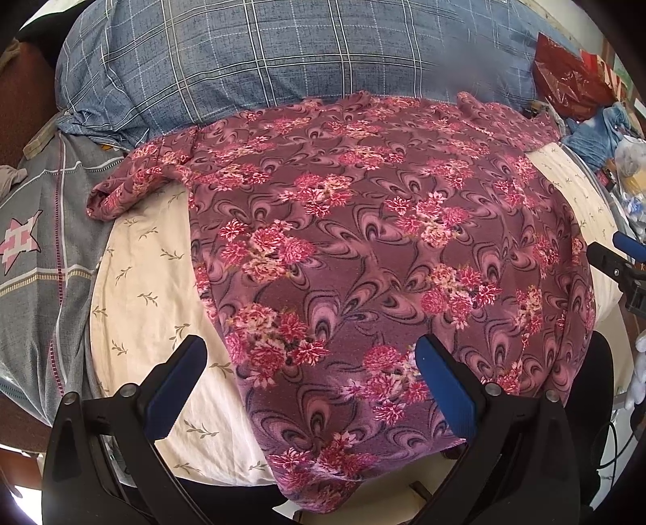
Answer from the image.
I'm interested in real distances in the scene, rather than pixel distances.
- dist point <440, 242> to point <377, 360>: 10.7cm
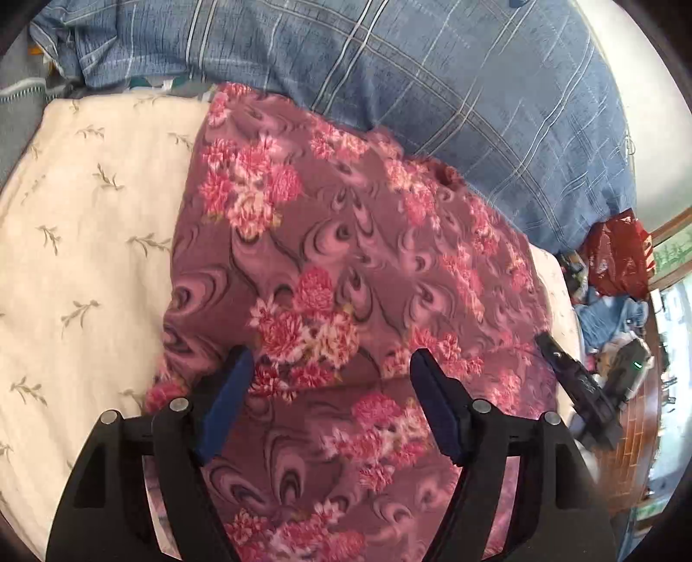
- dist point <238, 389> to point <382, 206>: 15.2cm
